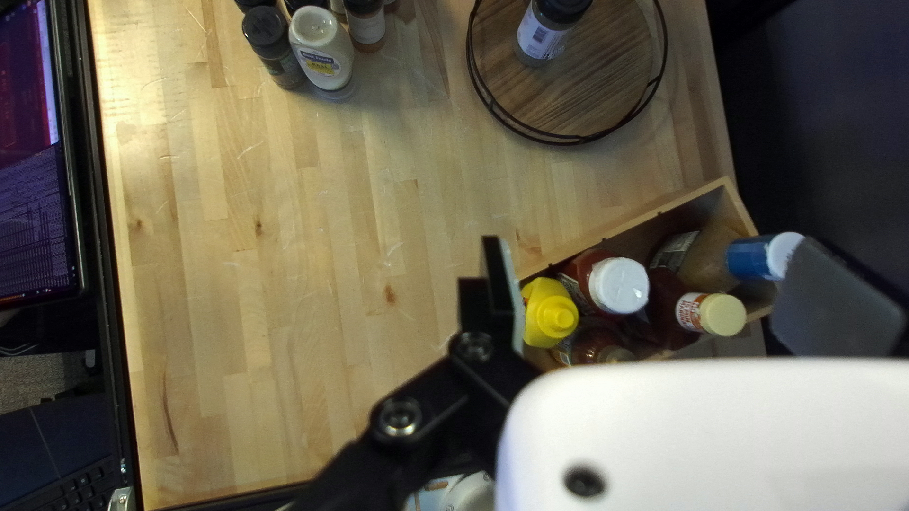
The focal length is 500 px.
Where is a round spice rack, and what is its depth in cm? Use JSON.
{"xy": [563, 101], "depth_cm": 60.1}
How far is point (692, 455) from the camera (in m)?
0.072
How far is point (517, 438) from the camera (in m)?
0.083
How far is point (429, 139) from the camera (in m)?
0.610
